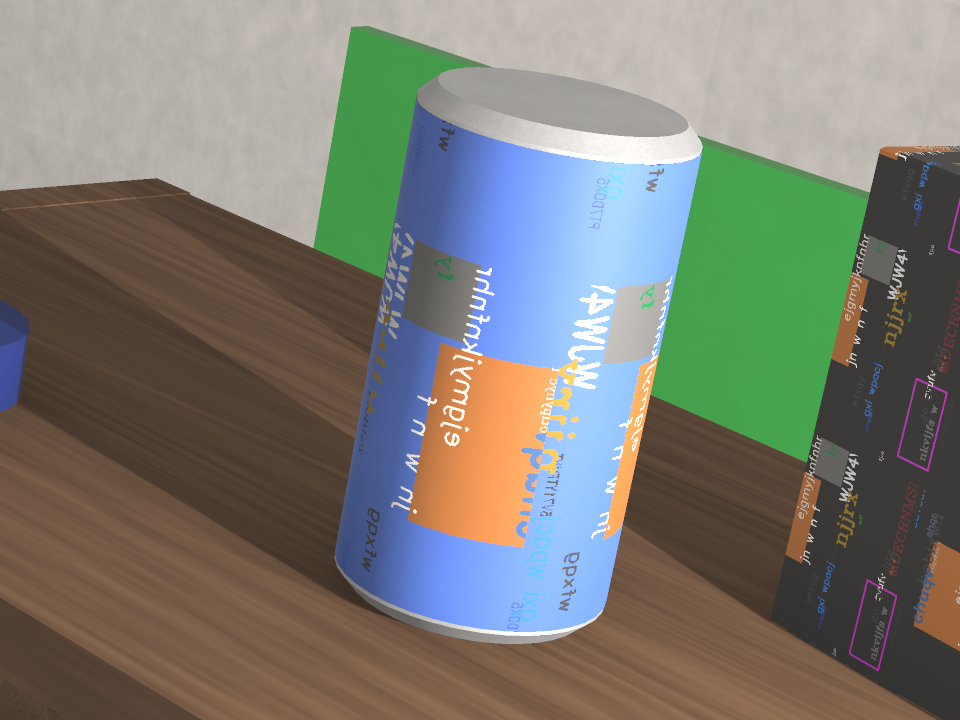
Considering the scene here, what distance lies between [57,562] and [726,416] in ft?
3.934

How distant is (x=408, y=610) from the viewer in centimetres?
61.4

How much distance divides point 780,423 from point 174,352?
3.371 feet

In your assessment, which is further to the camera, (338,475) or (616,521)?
(338,475)

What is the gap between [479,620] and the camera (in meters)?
0.612

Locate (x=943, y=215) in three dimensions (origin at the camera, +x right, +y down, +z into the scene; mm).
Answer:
(106, -33, 613)

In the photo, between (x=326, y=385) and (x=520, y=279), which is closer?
(x=520, y=279)

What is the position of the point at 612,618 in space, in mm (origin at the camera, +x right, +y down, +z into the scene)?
(32, 62, 646)

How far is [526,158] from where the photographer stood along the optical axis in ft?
1.903

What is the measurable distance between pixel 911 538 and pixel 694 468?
14.3 centimetres

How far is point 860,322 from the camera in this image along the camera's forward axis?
63.4cm

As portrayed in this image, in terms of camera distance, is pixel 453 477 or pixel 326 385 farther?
pixel 326 385

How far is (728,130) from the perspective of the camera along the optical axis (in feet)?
14.583

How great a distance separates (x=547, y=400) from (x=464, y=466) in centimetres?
2.4

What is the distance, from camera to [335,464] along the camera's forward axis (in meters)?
0.712

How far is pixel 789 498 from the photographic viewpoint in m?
0.753

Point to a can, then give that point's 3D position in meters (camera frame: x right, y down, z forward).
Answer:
(514,352), at (0.008, -0.002, 0.592)

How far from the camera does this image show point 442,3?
4.911m
